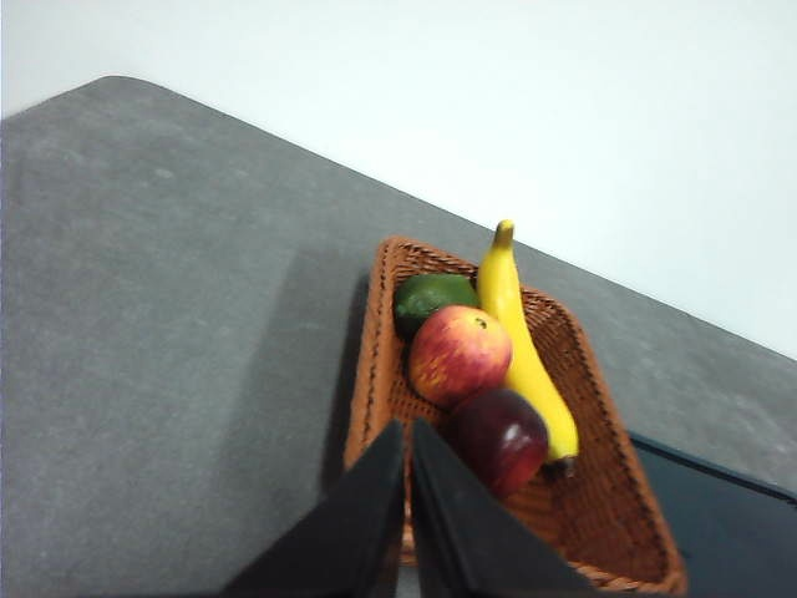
Relative to my fingertips, how far to the side is the green fruit at (430, 299)? [mm] Reply in plain English.
Answer: Close to 16 mm to the right.
Along the approach direction, how far is the banana at (522, 336) past the fingertips? [mm] Reply in plain English.
Answer: 304 mm from the fingertips.
Which one is less far from the gripper tips: the red-orange fruit at (458, 355) or the wicker basket at (374, 360)? Reply in plain English.
Answer: Looks like the wicker basket.
how far left or right do the fingers have to go to be in line with the plum at (501, 439)
[mm] Reply in plain English.
Answer: Around 53 mm to the right.
vertical gripper-frame offset to the plum at (501, 439)? [mm] Reply in plain English.
Answer: Shift 118 mm down to line up.
